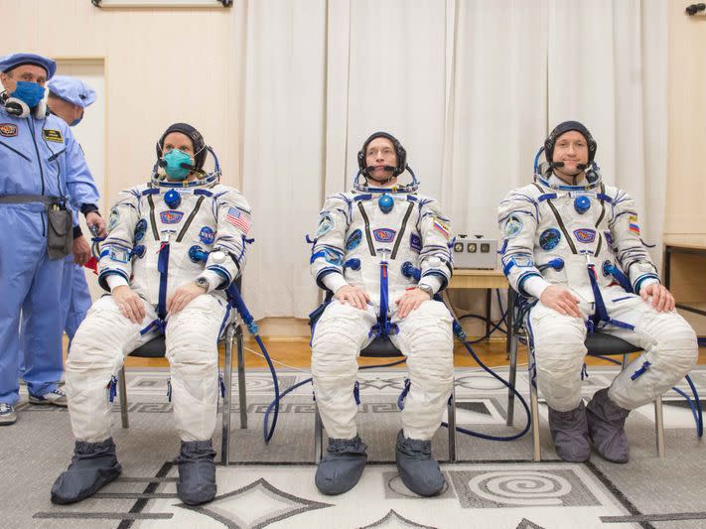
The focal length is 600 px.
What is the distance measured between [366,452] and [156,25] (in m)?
3.56

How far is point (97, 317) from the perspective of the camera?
2.06 meters

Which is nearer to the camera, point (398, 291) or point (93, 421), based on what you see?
point (93, 421)

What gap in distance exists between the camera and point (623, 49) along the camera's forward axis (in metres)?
4.27

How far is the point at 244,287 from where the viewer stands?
14.2 feet

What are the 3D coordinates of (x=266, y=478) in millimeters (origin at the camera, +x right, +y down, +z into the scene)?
(-302, 750, 2100)

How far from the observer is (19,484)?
6.64 ft

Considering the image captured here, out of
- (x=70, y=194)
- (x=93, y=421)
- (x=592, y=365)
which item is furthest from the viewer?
(x=592, y=365)

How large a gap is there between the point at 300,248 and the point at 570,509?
2818 mm

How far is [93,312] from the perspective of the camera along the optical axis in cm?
209

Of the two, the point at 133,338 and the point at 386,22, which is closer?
the point at 133,338

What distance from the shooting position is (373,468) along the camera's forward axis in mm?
2190

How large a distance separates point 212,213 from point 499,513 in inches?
59.1

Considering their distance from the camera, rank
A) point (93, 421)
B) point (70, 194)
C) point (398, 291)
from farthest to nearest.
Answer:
1. point (70, 194)
2. point (398, 291)
3. point (93, 421)

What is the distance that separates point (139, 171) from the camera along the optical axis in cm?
442

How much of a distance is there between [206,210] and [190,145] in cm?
28

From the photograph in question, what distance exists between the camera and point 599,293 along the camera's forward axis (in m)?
2.35

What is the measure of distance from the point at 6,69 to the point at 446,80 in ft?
9.07

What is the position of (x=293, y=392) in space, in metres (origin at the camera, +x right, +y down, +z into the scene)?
(-0.32, 0.68, 3.20)

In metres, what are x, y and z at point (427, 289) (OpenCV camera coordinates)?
(0.28, 0.09, 2.26)

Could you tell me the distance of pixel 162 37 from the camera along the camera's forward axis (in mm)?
4375

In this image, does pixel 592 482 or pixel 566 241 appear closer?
pixel 592 482

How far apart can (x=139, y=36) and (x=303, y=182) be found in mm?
1614
